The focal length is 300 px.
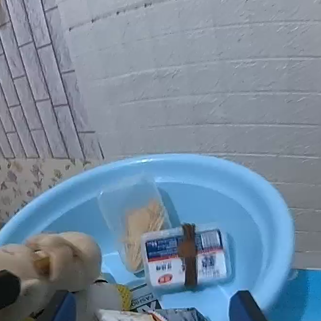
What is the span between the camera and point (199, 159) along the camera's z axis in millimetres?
298

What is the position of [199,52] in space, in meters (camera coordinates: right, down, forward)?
(0.085, -0.241, 0.623)

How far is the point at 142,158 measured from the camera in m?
0.327

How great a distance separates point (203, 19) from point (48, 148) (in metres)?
0.665

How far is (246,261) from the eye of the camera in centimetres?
22.9

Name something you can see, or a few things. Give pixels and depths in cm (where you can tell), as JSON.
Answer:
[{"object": "clear toothpick box", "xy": [137, 220]}, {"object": "brown band", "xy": [188, 260]}, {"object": "light blue basin", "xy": [267, 239]}, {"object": "tan plush toy", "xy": [41, 263], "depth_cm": 16.3}]

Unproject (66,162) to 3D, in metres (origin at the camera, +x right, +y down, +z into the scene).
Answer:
(-0.315, 0.001, 0.967)

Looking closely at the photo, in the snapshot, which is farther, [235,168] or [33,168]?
[33,168]

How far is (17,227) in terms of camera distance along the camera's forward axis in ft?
0.853

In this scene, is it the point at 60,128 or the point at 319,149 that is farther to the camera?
the point at 60,128

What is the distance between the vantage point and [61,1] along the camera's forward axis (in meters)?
0.673

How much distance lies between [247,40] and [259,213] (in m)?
0.463

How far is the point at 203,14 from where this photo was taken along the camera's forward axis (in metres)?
0.575

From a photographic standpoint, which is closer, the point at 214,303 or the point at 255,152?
the point at 214,303

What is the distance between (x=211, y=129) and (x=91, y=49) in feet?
1.202

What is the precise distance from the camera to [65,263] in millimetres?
170

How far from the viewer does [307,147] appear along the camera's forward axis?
618 millimetres

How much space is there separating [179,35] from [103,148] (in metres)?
0.408
